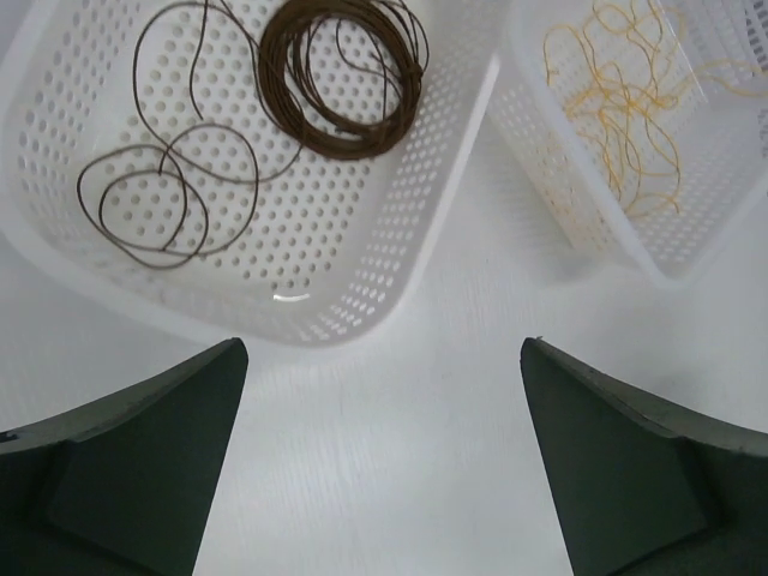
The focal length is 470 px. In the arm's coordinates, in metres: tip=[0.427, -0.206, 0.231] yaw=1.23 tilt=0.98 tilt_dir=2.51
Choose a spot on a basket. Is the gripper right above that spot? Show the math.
Basket: at (337, 243)
Where the gripper would land: (288, 332)
Gap right in the picture ≈ 0.050 m
Gap up in the picture ≈ 0.066 m
Picture right, in the arm's axes = (cos(yaw), sin(yaw)) = (cos(1.23), sin(1.23)) = (0.334, 0.942)
Picture up, in the arm's axes = (-sin(yaw), cos(yaw)) = (-0.942, 0.334)
Move = gap right × picture right + gap up × picture up = 0.050 × (0.334, 0.942) + 0.066 × (-0.942, 0.334) = (-0.045, 0.069) m
New position = tip + move = (0.427, -0.206) + (-0.045, 0.069) = (0.382, -0.137) m
Distance to move = √((-0.045)² + 0.069²) = 0.082 m
Lined up (within 0.02 m)? 0.082 ≥ 0.02, so no
